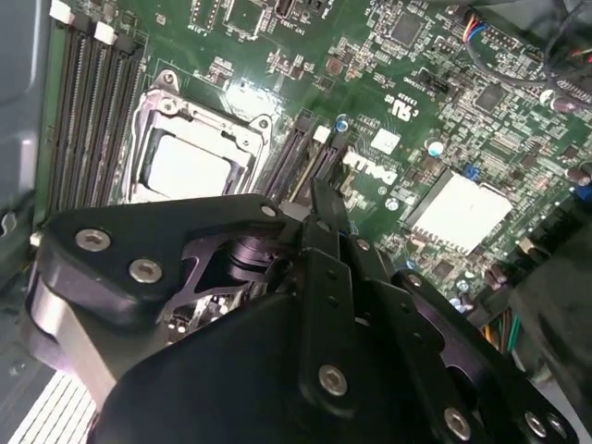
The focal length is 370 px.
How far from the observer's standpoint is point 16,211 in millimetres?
235

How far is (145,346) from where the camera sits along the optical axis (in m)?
0.070

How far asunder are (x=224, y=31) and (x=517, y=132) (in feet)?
0.548

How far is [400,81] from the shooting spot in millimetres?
191

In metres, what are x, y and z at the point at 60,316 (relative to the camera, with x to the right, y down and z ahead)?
(-0.046, 0.019, 0.072)

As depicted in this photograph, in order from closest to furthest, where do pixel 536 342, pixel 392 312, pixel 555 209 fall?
pixel 392 312
pixel 536 342
pixel 555 209

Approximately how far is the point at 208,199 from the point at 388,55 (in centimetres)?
13.0

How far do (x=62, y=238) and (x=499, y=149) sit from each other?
0.217 m

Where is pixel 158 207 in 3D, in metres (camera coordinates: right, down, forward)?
(-0.035, -0.003, 0.094)

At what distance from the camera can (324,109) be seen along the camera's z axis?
201mm

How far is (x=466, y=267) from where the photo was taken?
255 millimetres

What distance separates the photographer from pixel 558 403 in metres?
0.206

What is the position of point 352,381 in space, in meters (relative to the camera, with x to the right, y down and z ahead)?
(0.011, 0.030, 0.067)

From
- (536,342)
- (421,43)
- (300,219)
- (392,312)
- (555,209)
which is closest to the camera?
(392,312)

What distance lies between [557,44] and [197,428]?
220mm

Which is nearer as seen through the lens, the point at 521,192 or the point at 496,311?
the point at 521,192

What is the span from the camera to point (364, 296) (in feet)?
0.352

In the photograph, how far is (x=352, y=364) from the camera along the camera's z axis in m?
0.070

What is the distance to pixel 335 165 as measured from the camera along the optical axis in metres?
0.216

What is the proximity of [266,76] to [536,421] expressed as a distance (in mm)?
179

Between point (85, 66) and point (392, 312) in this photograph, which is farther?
point (85, 66)

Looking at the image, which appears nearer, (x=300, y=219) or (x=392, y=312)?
(x=392, y=312)

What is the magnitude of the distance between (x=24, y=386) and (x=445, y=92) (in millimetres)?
313
